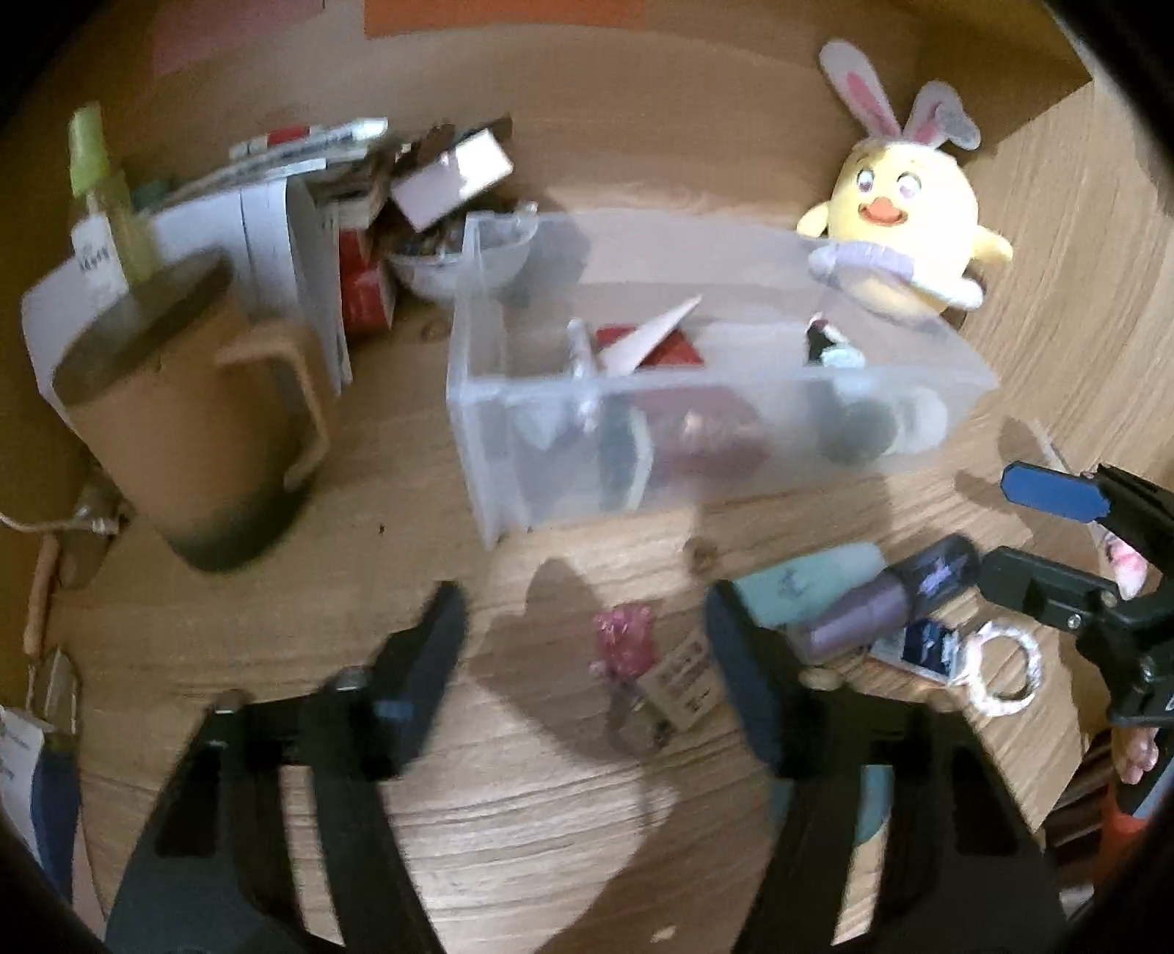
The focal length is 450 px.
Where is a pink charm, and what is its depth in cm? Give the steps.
Position in the image: (624, 646)
Opposite edges: (596, 644), (657, 644)
Span in pixels = 657 - 596 = 61 px
True span ≈ 2.1 cm
Distance = focal length · true span / span in pixels = 450 · 2.1 / 61 = 15.5 cm
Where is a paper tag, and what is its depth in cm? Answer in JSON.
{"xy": [683, 683], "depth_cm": 13.1}
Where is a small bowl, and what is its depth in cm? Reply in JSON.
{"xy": [441, 272], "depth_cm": 24.4}
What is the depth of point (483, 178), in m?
0.231
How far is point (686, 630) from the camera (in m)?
0.155
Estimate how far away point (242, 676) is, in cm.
12.5
